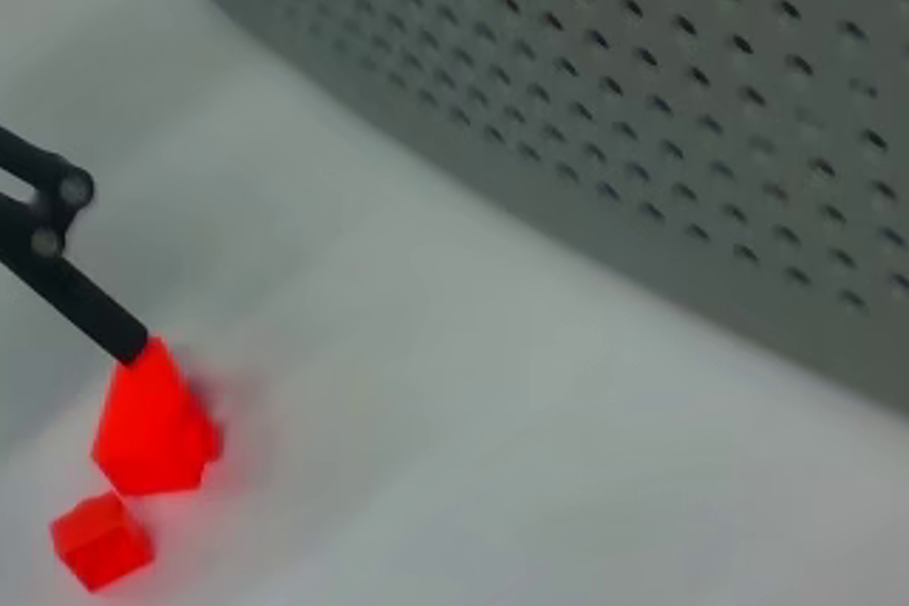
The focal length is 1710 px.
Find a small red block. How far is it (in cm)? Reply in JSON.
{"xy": [97, 539], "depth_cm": 33.9}
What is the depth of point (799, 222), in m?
0.262
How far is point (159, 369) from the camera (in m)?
0.357
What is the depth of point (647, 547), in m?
0.299
